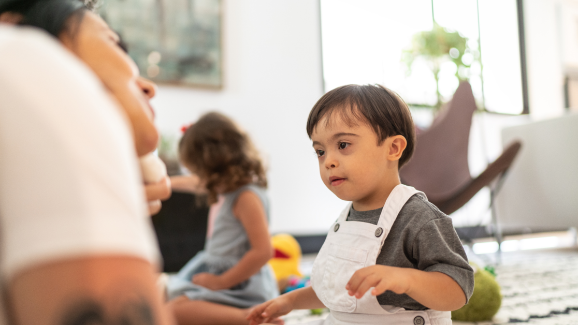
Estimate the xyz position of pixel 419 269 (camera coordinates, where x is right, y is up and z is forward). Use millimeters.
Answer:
(218, -179, 682)

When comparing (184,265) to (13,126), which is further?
(184,265)

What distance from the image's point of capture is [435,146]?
2055mm

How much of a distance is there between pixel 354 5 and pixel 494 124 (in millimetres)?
2074

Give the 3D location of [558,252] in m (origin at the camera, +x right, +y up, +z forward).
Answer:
(1.94, -0.65, 2.94)

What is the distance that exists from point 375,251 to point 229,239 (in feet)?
2.34

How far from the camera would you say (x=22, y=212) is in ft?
0.72

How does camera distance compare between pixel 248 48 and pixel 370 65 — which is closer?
pixel 248 48

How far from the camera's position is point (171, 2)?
3.14 meters

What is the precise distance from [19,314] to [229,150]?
3.84ft

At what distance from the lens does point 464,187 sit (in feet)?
6.51

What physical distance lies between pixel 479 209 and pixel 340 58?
2.12 m

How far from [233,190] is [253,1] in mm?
2569

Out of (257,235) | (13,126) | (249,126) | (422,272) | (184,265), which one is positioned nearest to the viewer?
(13,126)

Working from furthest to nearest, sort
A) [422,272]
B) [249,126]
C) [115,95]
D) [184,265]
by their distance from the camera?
[249,126] > [184,265] > [422,272] > [115,95]

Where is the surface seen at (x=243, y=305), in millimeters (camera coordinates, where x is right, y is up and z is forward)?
(-136, -426, 1208)

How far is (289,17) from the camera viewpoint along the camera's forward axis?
11.8 ft

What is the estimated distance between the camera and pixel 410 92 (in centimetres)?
408

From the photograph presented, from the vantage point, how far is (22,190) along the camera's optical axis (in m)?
0.22

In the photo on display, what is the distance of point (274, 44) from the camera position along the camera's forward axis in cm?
353

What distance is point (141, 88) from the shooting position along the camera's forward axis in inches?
22.3

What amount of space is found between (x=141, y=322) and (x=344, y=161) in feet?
1.83

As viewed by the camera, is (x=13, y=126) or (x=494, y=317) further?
(x=494, y=317)
